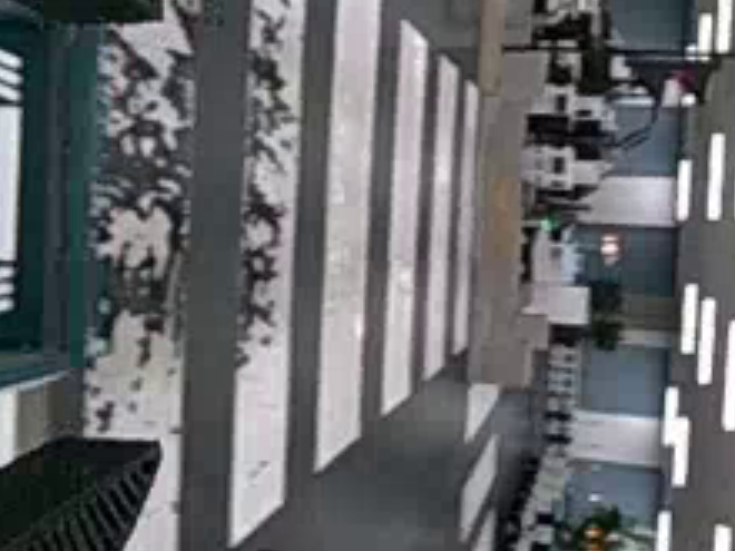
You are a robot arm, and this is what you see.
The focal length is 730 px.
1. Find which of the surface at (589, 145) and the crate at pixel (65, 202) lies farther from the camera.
the surface at (589, 145)
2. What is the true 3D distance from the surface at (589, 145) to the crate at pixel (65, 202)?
around 9.48 meters
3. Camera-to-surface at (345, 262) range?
around 3.41 meters
